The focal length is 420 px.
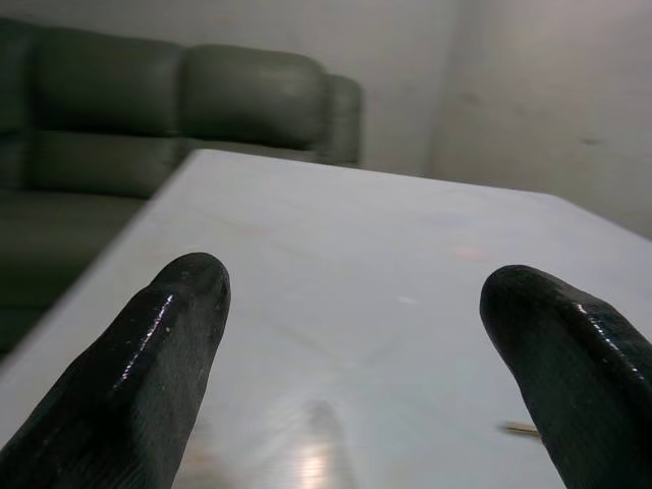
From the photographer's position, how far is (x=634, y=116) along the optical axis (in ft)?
2.783

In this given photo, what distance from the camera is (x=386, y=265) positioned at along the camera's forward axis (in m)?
0.436

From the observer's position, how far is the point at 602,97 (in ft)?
3.006

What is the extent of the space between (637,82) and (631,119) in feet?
0.249

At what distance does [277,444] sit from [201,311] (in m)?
0.161

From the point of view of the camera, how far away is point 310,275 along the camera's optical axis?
0.389 m

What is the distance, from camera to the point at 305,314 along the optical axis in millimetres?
327

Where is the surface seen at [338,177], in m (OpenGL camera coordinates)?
(0.018, 0.142, -0.885)

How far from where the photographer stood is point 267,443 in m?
0.213

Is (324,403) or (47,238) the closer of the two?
(324,403)

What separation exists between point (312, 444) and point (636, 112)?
0.970 m

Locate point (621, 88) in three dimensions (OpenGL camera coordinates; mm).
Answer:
(620, 333, -874)

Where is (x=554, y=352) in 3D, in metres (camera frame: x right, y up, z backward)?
(0.041, -0.020, -0.075)

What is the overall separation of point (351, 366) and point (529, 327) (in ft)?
0.682

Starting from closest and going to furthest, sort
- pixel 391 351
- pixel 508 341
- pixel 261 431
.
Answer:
pixel 508 341 < pixel 261 431 < pixel 391 351

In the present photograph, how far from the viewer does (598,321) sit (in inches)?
2.75

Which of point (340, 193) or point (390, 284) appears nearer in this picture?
point (390, 284)

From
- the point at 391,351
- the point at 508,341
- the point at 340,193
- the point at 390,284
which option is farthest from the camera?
the point at 340,193

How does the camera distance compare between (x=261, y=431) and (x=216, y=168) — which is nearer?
(x=261, y=431)

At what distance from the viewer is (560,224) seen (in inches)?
30.28

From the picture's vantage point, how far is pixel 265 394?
244 millimetres

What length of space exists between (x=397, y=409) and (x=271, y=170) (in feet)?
2.274

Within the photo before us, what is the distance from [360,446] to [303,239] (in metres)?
0.271
